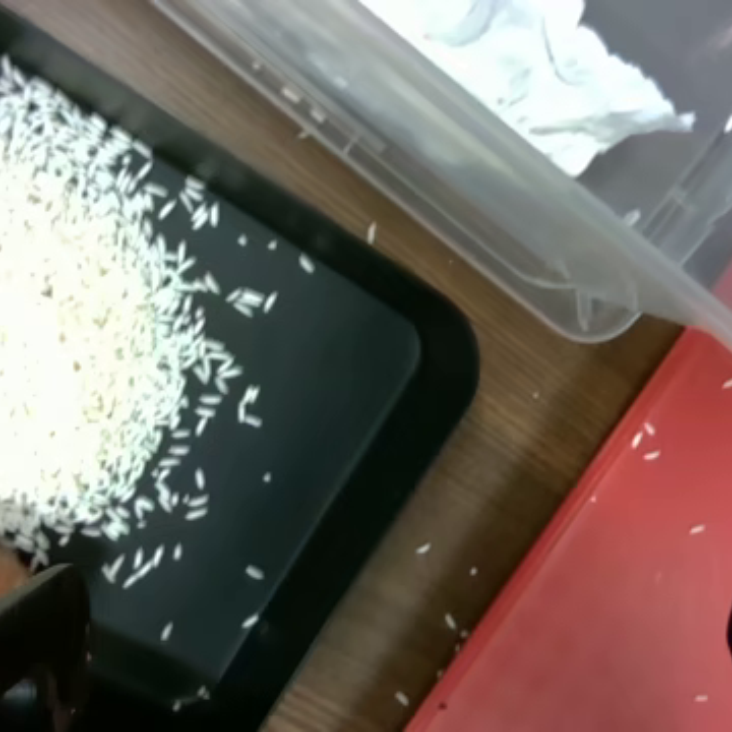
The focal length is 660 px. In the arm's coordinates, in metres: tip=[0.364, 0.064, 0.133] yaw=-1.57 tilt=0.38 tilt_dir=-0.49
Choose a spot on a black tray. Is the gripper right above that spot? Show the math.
Black tray: at (367, 413)
Where the gripper would land: (340, 414)
Offset right in the image ≈ 0.010 m
Offset up in the image ≈ 0.000 m
Image right, in the arm's axes = (cos(yaw), sin(yaw)) = (cos(-1.57), sin(-1.57)) = (0.001, -1.000)
Image up, in the arm's axes = (-sin(yaw), cos(yaw)) = (1.000, 0.001)
Move = offset right × image right + offset up × image up = 0.010 × (0.001, -1.000) + 0.000 × (1.000, 0.001) = (0.000, -0.010) m
New position = tip + move = (0.364, 0.064) + (0.000, -0.010) = (0.364, 0.054) m
Length of the move = √(0.000² + (-0.010)²) = 0.010 m
Lined up (within 0.02 m)? 0.010 < 0.02, so yes
